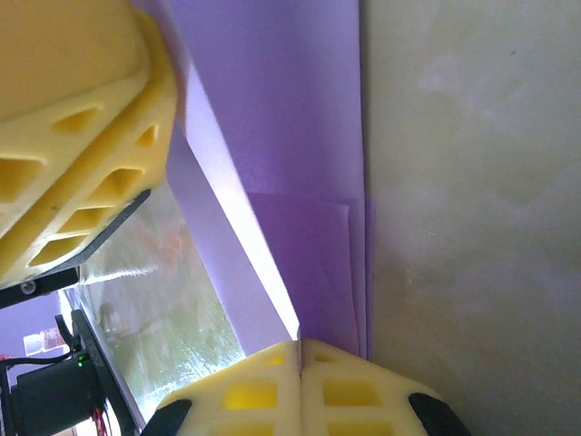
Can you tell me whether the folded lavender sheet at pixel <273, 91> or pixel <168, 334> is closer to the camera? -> The folded lavender sheet at pixel <273, 91>.
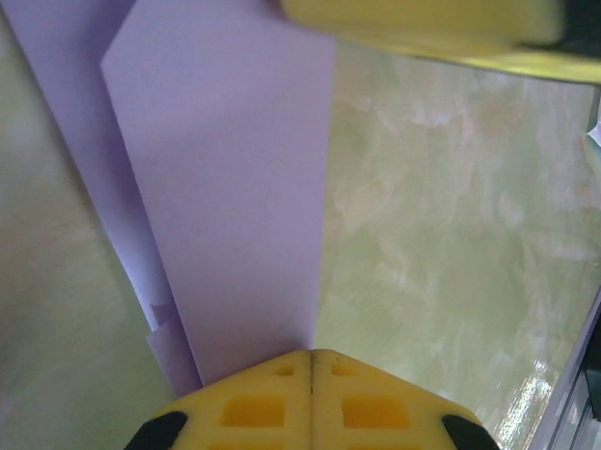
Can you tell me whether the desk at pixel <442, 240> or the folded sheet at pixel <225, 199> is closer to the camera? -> The folded sheet.
